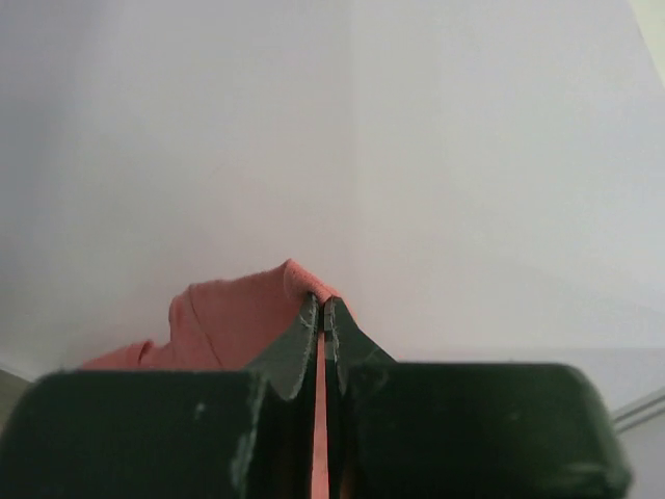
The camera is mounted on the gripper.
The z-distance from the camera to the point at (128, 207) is 20 in.
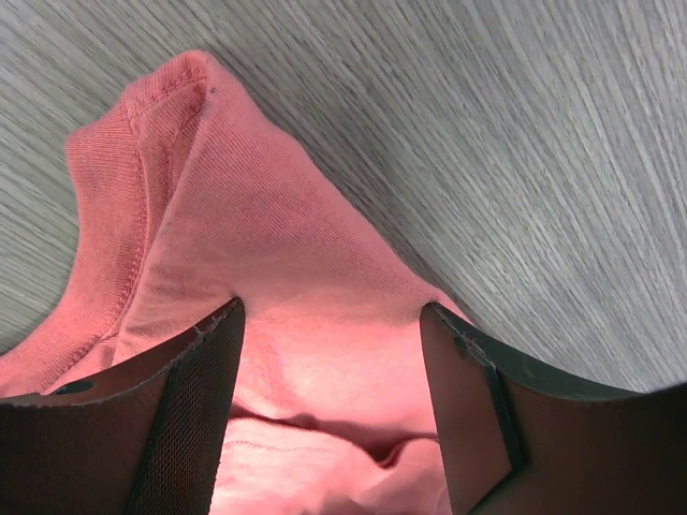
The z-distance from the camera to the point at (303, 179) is 5 in.
